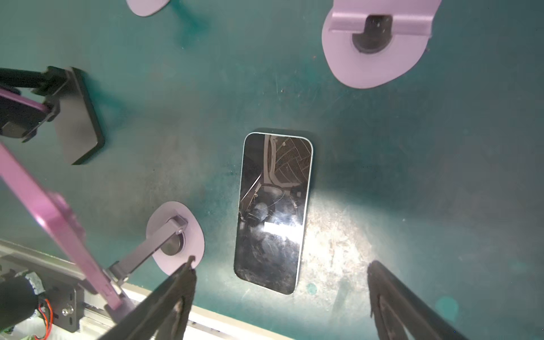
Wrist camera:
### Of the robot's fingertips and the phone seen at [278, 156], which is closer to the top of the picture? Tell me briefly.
The phone seen at [278, 156] is closer to the top edge than the robot's fingertips.

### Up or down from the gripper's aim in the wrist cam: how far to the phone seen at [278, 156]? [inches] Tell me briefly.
Go 0.4 in up.

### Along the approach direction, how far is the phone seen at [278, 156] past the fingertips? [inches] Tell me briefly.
Something like 4.2 in.

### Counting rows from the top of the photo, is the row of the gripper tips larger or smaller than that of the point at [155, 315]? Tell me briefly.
The row number is smaller for the gripper tips.

